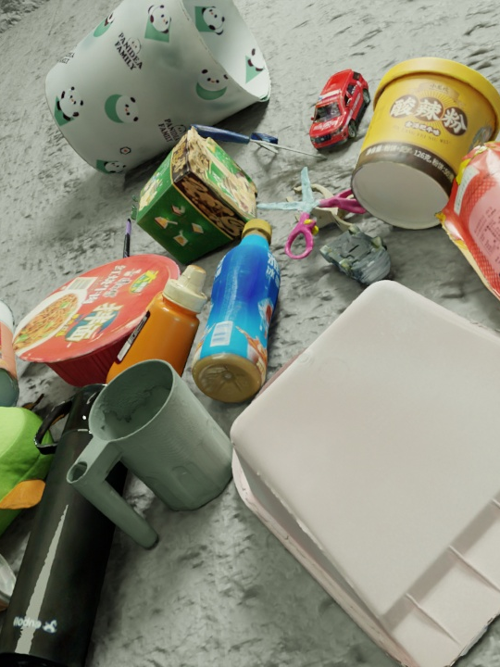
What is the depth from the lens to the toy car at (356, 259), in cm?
78.2
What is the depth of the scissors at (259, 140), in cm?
101.1
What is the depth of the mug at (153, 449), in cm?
69.1
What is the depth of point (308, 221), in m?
0.836
